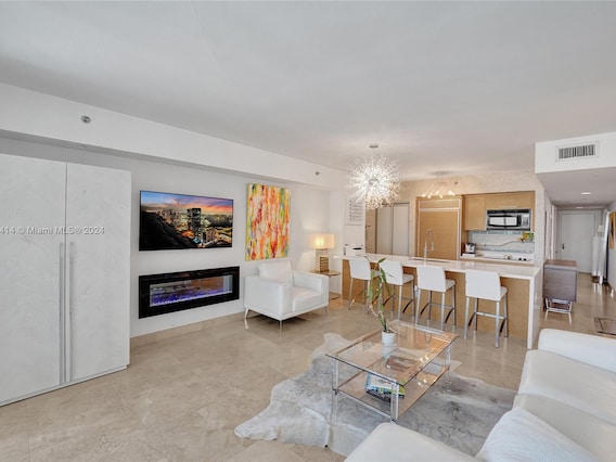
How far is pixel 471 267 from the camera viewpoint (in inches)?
171

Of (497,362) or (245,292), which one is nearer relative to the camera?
(497,362)

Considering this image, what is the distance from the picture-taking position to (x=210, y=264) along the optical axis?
4421 mm

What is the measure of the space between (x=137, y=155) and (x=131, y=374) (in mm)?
2298

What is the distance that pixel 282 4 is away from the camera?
1.60 meters

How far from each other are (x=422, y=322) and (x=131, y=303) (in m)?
4.00

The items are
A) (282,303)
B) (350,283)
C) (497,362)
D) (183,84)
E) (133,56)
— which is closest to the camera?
(133,56)

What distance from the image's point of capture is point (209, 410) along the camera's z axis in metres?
2.42

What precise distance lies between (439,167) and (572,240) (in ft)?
24.9

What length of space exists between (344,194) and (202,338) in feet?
12.2

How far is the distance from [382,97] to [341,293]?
14.1ft

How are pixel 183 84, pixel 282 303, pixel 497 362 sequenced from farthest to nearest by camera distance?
1. pixel 282 303
2. pixel 497 362
3. pixel 183 84

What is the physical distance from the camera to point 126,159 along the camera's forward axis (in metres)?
3.63

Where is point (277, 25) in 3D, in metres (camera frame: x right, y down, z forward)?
(-0.18, -1.18, 1.77)

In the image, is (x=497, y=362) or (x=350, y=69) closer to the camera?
(x=350, y=69)

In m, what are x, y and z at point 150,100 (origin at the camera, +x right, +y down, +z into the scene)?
(-1.46, -1.22, 2.87)

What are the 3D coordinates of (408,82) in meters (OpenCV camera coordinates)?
(0.79, -1.17, 2.41)

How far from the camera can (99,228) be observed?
2.95m

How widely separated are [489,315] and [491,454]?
3.27m

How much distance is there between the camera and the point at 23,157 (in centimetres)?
254

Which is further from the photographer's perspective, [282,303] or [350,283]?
[350,283]

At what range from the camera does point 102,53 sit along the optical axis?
6.93ft

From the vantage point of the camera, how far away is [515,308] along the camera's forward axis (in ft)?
13.4
